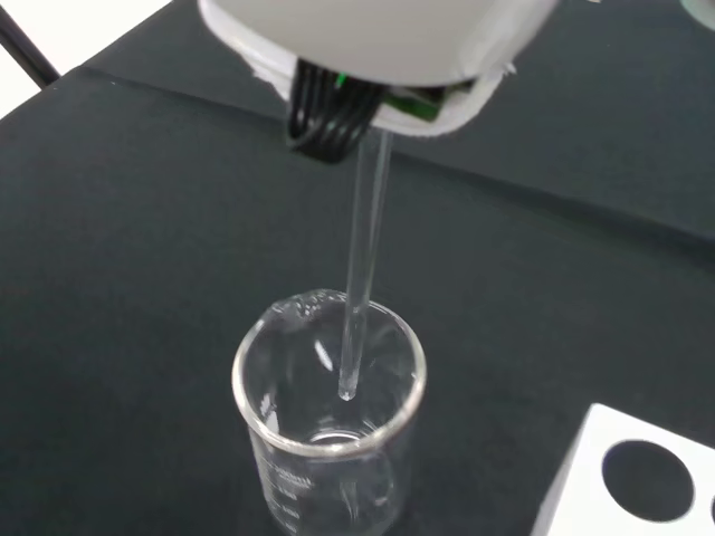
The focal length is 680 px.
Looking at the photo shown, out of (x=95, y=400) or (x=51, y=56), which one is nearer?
(x=95, y=400)

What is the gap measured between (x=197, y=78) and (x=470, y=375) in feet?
1.12

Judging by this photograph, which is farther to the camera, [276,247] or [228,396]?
[276,247]

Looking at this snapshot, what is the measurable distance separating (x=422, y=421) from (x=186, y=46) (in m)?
0.40

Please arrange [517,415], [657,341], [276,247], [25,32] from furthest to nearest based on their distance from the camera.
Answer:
1. [25,32]
2. [276,247]
3. [657,341]
4. [517,415]

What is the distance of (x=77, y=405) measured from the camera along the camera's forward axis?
0.34 metres

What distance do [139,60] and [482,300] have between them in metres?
0.36

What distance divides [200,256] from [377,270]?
10.7 cm

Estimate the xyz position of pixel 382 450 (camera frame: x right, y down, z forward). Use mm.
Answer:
(7, 62, 231)

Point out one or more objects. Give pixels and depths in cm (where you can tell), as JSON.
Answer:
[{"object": "beaker", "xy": [330, 419]}, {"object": "rack", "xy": [631, 481], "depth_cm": 22.8}, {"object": "rod", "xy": [360, 280]}]

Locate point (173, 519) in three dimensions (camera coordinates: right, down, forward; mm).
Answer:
(-83, 111, 304)

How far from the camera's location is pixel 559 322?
1.239ft

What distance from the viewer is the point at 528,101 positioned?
1.719ft

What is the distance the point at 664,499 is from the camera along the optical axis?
0.730ft

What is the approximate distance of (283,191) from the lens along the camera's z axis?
0.45 m

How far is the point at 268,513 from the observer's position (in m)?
0.31

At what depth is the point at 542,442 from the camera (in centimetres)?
32.8

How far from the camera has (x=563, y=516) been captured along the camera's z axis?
21.7cm
